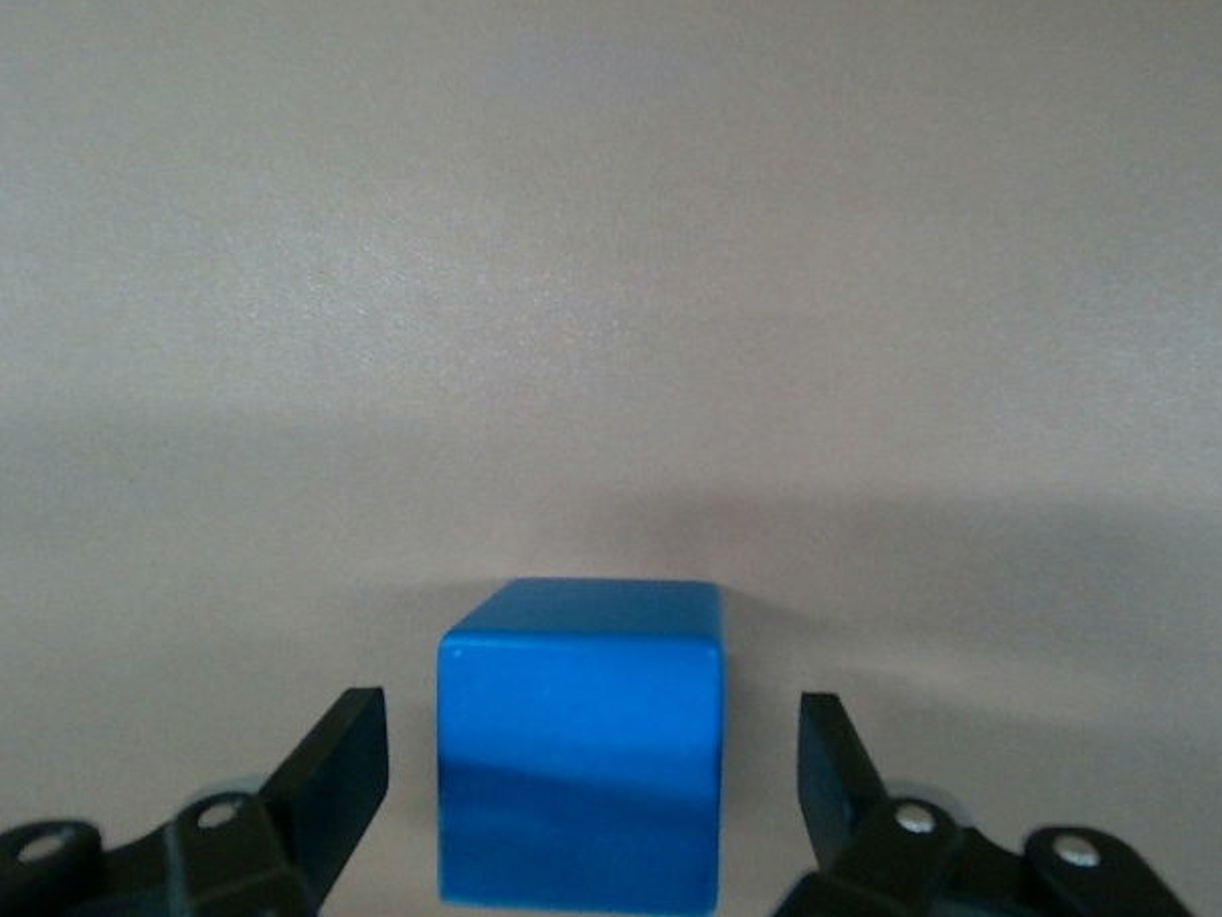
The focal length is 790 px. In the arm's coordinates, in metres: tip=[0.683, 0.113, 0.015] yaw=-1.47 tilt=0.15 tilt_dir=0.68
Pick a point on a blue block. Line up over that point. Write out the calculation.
Blue block: at (581, 737)
Spot straight below the gripper: (601, 719)
Error right in the picture ≈ 0.001 m
Error up in the picture ≈ 0.006 m (measured parallel to the ground, though from here the point appears below the landing spot)
Picture right, in the arm's axes = (cos(yaw), sin(yaw)) = (cos(-1.47), sin(-1.47)) = (0.101, -0.995)
Picture up, in the arm's axes = (-sin(yaw), cos(yaw)) = (0.995, 0.101)
Move = error right · picture right + error up · picture up = 0.001 · (0.101, -0.995) + 0.006 · (0.995, 0.101) = (0.006, 0.000) m
Target = tip + move = (0.683, 0.113) + (0.006, 0.000) = (0.689, 0.113) m
Length of the move = √(0.006² + 0.000²) = 0.006 m
Lined up to begin with (within 0.02 m)? 0.006 < 0.02, so yes
